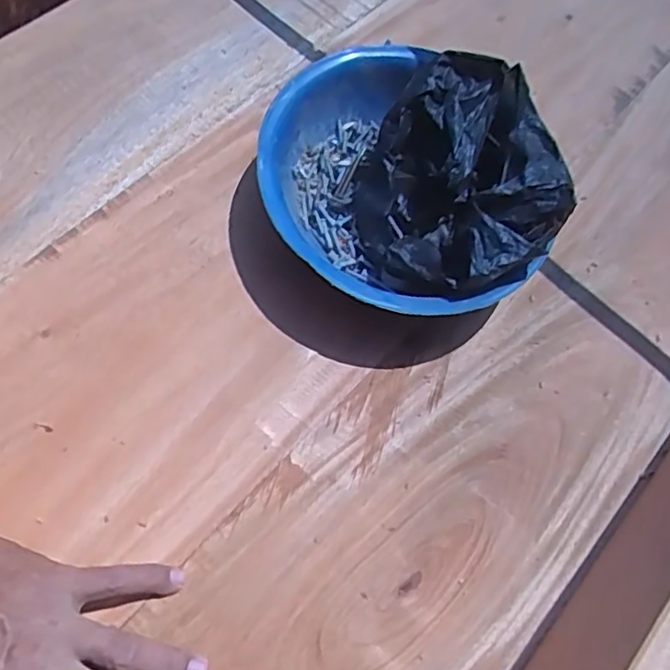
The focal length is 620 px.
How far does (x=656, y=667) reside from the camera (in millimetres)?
291

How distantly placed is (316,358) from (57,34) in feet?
1.219

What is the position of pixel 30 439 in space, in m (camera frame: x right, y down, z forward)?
(-0.199, 0.068, 0.405)

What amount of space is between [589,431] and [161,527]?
1.016ft

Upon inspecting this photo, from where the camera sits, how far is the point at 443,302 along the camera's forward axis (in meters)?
0.418

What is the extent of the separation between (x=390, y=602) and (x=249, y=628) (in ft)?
0.293

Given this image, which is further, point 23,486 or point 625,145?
point 625,145

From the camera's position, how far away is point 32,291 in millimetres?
445

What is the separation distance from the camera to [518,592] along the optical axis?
40.6cm

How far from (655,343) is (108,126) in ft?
1.570

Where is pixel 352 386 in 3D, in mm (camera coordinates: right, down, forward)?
(13, 37, 447)

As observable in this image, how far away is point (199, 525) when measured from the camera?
15.60 inches

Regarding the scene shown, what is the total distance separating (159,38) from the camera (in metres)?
0.557

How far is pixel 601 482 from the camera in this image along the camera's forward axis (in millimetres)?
443

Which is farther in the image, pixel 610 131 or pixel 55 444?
pixel 610 131

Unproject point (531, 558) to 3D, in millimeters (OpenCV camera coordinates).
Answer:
(132, 150, 415)

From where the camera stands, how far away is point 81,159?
49.3 centimetres

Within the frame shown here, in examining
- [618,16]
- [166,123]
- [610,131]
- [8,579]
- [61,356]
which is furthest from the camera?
[618,16]

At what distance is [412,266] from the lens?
0.433m

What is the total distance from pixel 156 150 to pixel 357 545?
1.127ft

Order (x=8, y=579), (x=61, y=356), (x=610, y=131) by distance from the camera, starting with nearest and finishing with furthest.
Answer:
(x=8, y=579) → (x=61, y=356) → (x=610, y=131)

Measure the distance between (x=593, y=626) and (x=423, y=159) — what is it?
333 mm

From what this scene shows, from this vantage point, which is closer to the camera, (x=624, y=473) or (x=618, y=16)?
(x=624, y=473)
